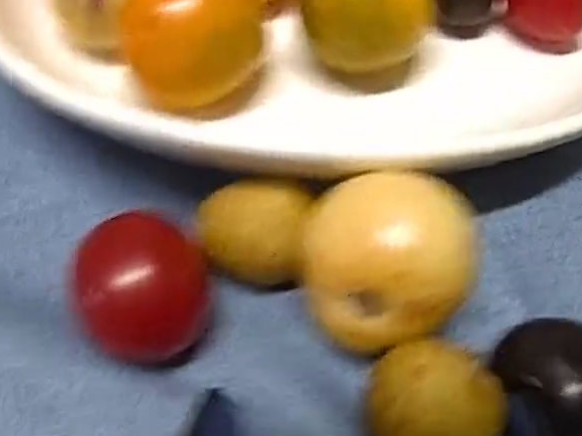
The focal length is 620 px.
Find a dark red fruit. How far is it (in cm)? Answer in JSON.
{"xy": [140, 282], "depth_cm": 11.7}
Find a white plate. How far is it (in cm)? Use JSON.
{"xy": [474, 101], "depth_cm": 18.3}
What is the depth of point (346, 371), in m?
0.133
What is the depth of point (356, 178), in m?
0.126
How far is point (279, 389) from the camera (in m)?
0.129
